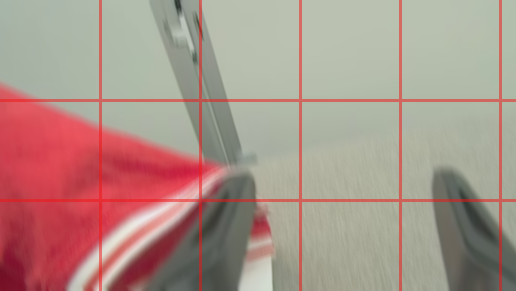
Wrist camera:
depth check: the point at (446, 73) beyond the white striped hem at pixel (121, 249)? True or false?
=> true
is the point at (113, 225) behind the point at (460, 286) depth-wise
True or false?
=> true
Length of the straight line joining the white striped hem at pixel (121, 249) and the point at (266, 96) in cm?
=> 64.4 cm
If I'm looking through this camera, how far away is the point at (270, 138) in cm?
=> 85.8 cm
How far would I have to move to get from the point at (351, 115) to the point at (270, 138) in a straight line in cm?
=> 15.8 cm
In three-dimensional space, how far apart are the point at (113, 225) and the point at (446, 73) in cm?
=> 73.7 cm
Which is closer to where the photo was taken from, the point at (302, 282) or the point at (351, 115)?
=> the point at (302, 282)
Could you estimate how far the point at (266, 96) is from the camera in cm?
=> 82.4 cm
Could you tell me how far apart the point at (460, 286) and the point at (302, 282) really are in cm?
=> 23.5 cm
